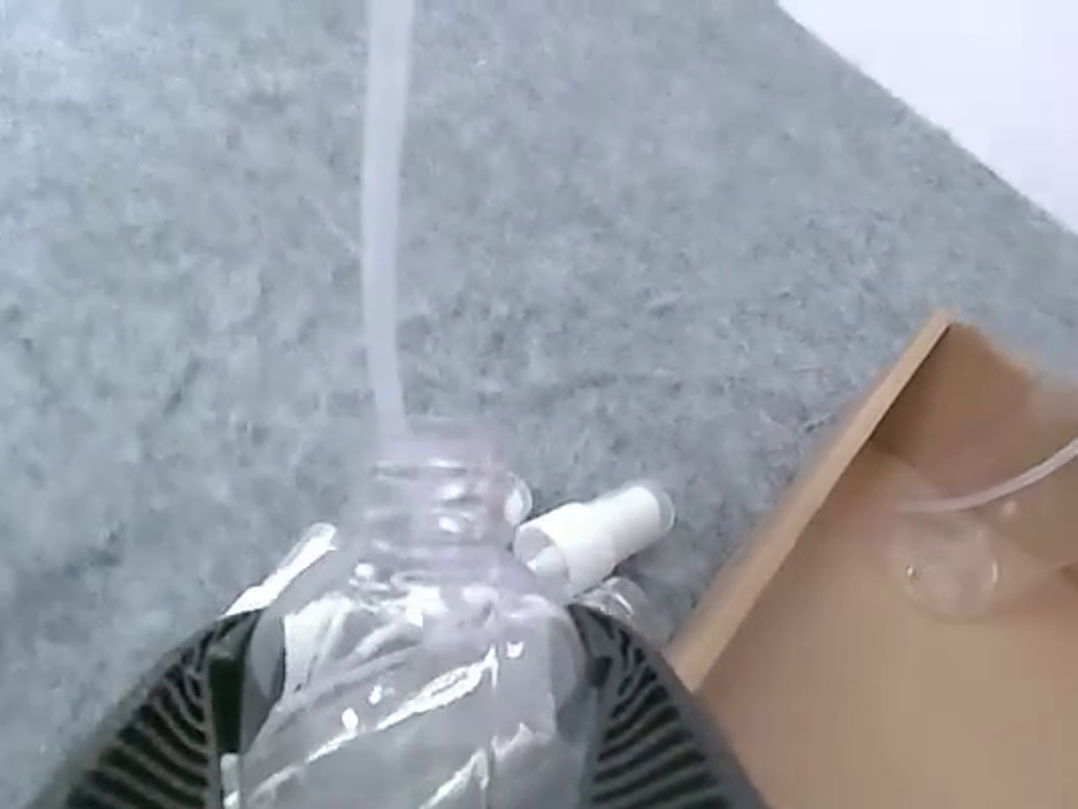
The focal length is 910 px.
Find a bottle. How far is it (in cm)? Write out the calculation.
Location: (413, 747)
Edge pixels: (245, 696), (589, 696)
Span in pixels = 589 − 245 = 344 px
Physical span ≈ 4.4 cm
Distance = focal length × physical span / span in pixels = 910 × 4.4 / 344 = 11.6 cm
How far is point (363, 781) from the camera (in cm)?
11.4
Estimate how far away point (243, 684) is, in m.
0.115
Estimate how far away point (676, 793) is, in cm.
9.7
